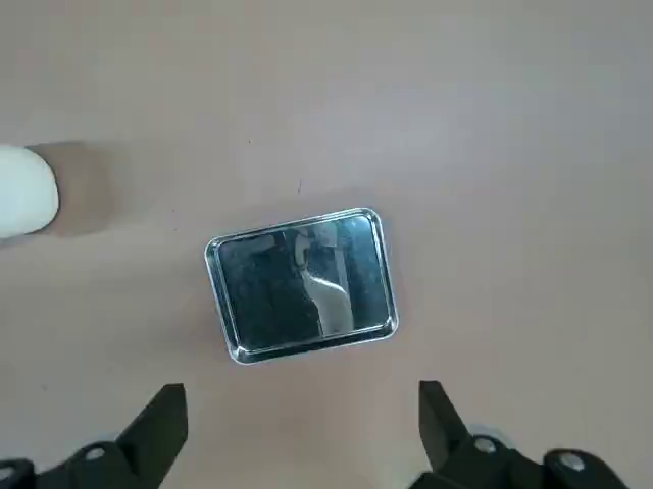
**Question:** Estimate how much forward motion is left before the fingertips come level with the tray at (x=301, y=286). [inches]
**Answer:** 17.4

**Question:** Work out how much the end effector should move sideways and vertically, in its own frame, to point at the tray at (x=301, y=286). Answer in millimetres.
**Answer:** left 33, then down 58

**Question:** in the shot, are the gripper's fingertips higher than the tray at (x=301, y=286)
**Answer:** no

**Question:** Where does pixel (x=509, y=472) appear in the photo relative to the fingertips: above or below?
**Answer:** below

